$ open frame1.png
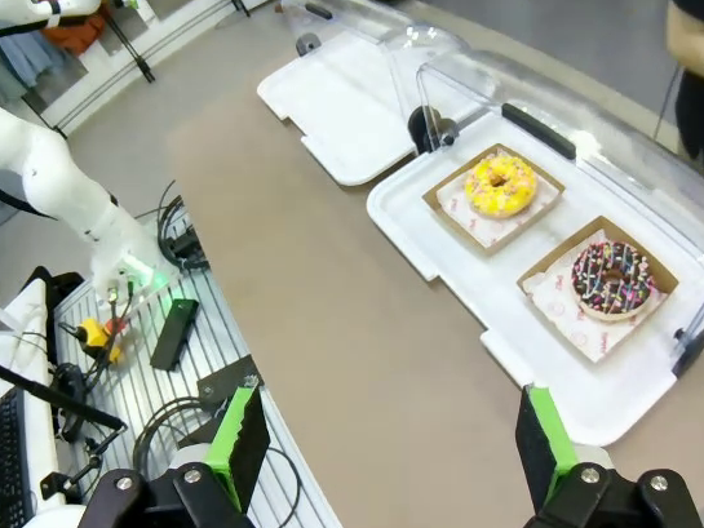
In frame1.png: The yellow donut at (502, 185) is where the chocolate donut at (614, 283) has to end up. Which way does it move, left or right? left
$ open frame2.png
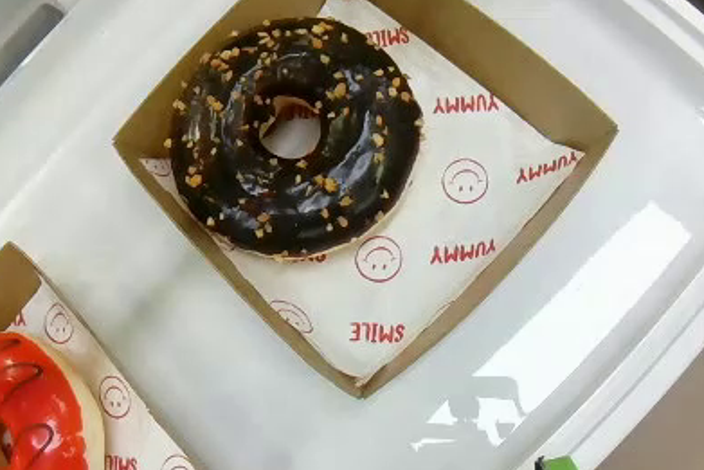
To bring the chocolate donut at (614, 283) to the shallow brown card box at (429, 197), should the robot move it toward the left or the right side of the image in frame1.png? left
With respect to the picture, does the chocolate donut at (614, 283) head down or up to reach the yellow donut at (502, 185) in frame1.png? up
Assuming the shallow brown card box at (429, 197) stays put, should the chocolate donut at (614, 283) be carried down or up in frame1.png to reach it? up
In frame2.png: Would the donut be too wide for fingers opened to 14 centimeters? no
